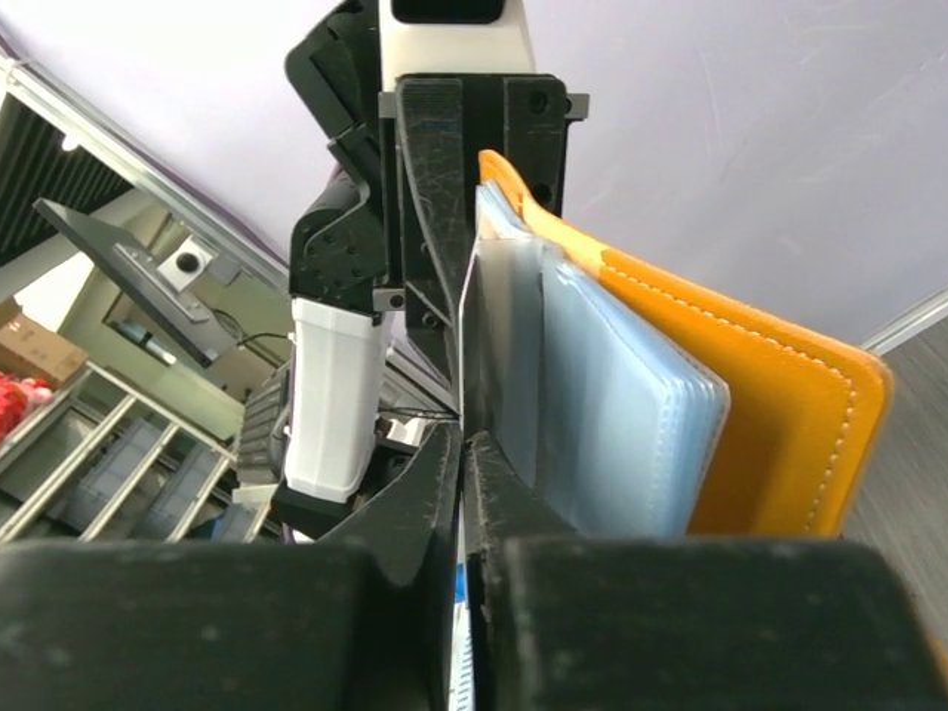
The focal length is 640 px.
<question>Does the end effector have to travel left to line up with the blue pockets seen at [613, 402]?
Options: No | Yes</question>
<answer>No</answer>
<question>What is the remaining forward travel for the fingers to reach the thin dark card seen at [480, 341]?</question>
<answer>19 mm</answer>
